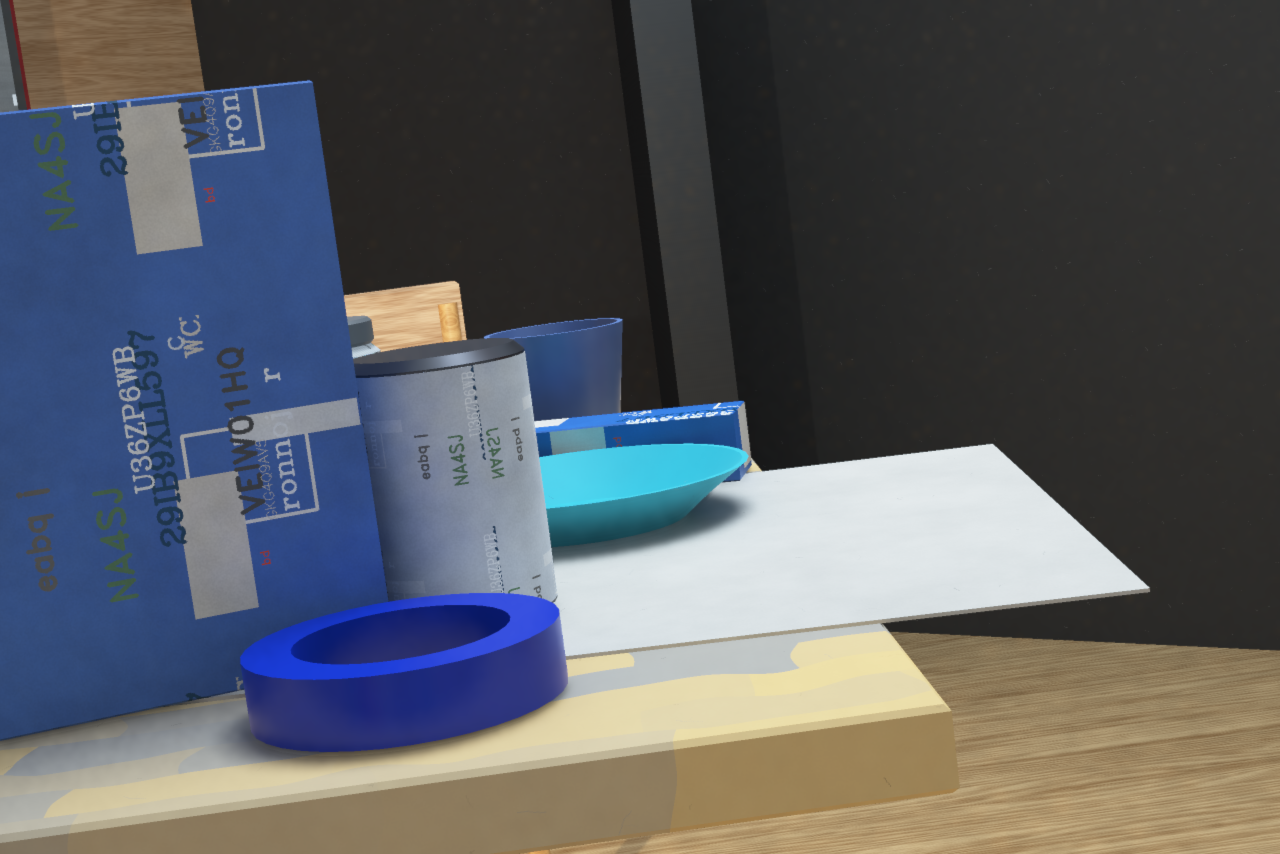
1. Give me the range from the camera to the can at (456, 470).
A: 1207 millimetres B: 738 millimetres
B
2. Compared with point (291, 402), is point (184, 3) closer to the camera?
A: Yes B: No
B
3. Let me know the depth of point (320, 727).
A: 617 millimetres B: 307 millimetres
A
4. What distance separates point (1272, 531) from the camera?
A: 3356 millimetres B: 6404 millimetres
A
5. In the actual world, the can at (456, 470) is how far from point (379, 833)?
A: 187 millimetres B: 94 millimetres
A
